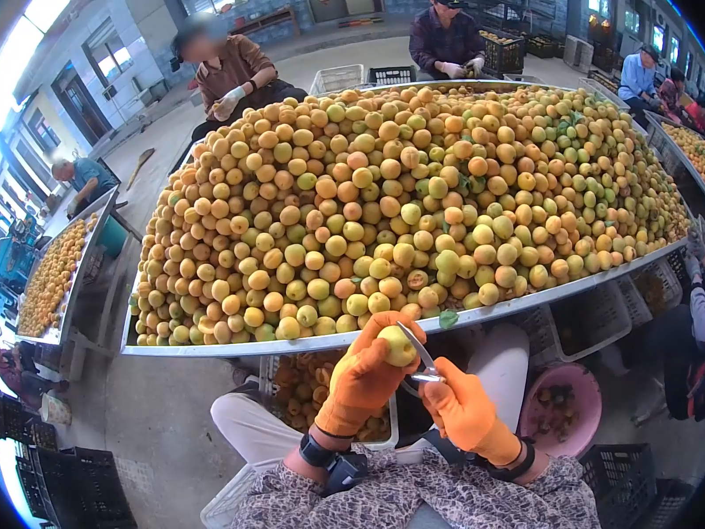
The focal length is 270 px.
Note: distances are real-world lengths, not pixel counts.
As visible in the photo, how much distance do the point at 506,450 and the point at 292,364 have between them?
64.2 cm

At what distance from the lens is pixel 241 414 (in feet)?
1.48

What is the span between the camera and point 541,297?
0.44 meters

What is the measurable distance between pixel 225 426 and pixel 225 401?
0.182 ft

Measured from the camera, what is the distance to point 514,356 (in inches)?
18.09

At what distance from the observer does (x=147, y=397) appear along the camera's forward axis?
2.803 feet

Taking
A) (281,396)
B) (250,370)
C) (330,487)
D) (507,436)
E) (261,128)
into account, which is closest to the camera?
(507,436)

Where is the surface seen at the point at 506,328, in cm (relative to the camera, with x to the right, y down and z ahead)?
(34.3, 14.2, 52.1)

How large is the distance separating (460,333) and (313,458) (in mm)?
571

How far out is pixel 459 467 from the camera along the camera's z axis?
0.925 feet

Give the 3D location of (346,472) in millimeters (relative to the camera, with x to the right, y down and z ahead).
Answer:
(-7, 247, 250)

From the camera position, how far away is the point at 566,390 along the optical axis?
0.62 meters

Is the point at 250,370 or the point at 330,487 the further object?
the point at 250,370

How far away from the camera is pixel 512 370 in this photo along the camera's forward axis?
1.473 feet

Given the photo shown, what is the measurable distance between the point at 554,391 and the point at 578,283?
49.5cm

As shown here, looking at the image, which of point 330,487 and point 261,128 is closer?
point 330,487

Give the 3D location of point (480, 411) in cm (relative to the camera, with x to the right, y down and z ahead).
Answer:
(12.6, 14.5, 21.6)

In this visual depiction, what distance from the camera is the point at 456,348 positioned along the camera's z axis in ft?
2.43

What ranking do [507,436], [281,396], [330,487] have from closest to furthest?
[507,436] → [330,487] → [281,396]

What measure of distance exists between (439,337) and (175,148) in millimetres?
2605

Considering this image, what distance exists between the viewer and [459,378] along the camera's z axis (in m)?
0.24

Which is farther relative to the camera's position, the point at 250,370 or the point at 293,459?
the point at 250,370

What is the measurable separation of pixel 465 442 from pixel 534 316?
25.25 inches
